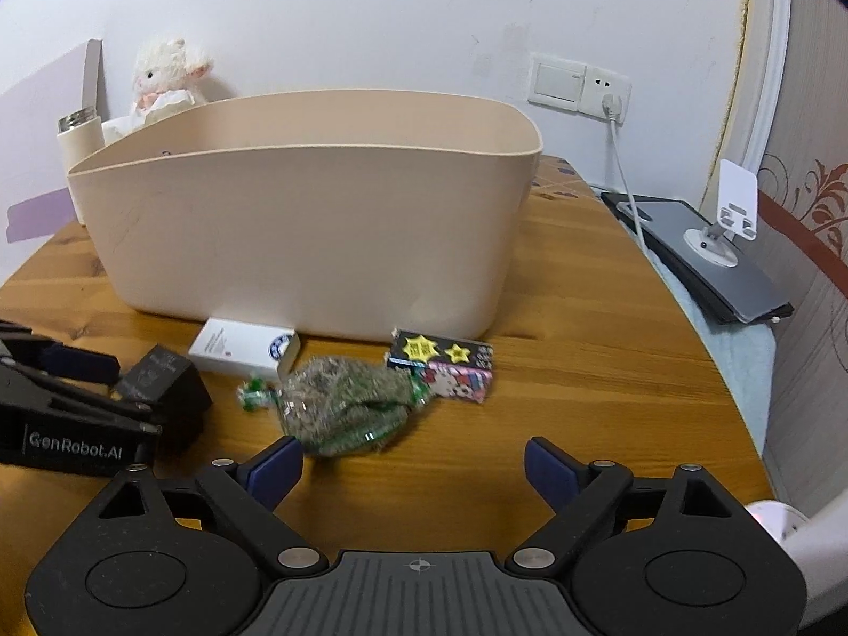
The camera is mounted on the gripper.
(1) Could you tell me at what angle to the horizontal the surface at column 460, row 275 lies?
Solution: about 86°
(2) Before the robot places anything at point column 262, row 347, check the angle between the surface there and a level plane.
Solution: about 2°
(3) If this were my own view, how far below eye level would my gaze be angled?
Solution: about 39°
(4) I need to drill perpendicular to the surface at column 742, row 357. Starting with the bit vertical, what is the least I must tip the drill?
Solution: about 46°
